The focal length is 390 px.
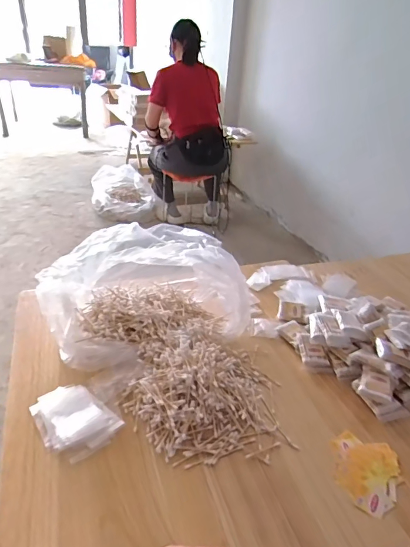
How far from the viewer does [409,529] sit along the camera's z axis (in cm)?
54.6

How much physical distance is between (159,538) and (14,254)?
1921 millimetres

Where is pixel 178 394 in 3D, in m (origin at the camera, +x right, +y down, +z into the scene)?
(-0.046, 0.212, 0.685)

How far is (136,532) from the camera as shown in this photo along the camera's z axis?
53.0cm

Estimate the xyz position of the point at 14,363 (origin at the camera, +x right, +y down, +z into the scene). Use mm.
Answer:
(-384, 181, 789)

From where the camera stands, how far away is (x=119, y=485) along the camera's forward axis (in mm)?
582

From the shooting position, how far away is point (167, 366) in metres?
0.730

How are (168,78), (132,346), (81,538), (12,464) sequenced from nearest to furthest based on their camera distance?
(81,538) < (12,464) < (132,346) < (168,78)

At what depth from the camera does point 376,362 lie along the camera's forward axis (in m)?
0.741

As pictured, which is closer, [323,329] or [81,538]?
[81,538]

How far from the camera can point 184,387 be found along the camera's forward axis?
0.682 meters

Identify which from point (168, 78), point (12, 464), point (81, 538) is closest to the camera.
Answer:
point (81, 538)

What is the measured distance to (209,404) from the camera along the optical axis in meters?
0.675

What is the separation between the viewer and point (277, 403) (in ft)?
2.386

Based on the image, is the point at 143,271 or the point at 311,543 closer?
the point at 311,543

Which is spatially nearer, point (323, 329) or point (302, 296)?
point (323, 329)

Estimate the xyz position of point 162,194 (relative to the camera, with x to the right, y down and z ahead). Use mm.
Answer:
(-268, -497, 2457)

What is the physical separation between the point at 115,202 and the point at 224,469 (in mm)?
2137

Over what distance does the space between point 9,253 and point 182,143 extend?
1.113 metres

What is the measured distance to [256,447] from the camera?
647 millimetres

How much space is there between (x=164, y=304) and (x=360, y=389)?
0.466 m

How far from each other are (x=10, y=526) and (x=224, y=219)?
2133 mm

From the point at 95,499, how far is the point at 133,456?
8.0cm
